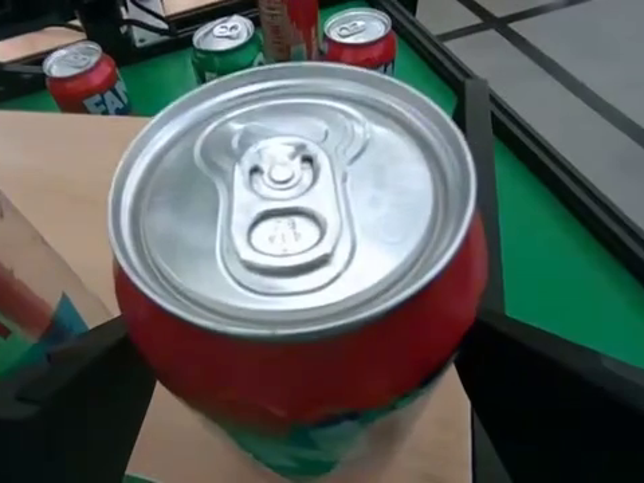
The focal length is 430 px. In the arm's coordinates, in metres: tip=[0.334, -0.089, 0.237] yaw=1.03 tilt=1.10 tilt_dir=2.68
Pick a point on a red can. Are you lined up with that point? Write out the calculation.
Red can: pixel (299, 236)
Spot straight below the gripper: (302, 317)
Error right in the image ≈ 0.002 m
Error up in the image ≈ -0.019 m (measured in the arm's xy plane; from this camera angle, the point appears above the landing spot)
Image right, in the arm's axes = (cos(yaw), sin(yaw)) = (cos(1.03), sin(1.03)) = (0.515, 0.857)
Image up, in the arm's axes = (-sin(yaw), cos(yaw)) = (-0.857, 0.515)
Move = error right · image right + error up · image up = 0.002 · (0.515, 0.857) + (-0.019) · (-0.857, 0.515) = (0.017, -0.008) m
Target = tip + move = (0.334, -0.089) + (0.017, -0.008) = (0.351, -0.097) m
Length of the move = √(0.017² + (-0.008)²) = 0.019 m
Lined up (within 0.02 m)? 0.019 < 0.02, so yes
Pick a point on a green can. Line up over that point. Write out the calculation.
Green can: pixel (227, 42)
Spot straight below the gripper: (302, 317)
Error right in the image ≈ -0.050 m
Error up in the image ≈ 0.310 m
Image right, in the arm's axes = (cos(yaw), sin(yaw)) = (cos(1.03), sin(1.03)) = (0.515, 0.857)
Image up, in the arm's axes = (-sin(yaw), cos(yaw)) = (-0.857, 0.515)
Move = error right · image right + error up · image up = -0.050 · (0.515, 0.857) + 0.310 · (-0.857, 0.515) = (-0.291, 0.117) m
Target = tip + move = (0.334, -0.089) + (-0.291, 0.117) = (0.043, 0.028) m
Length of the move = √((-0.291)² + 0.117²) = 0.314 m
Lined up before moving (within 0.02 m)? 0.314 ≥ 0.02, so no
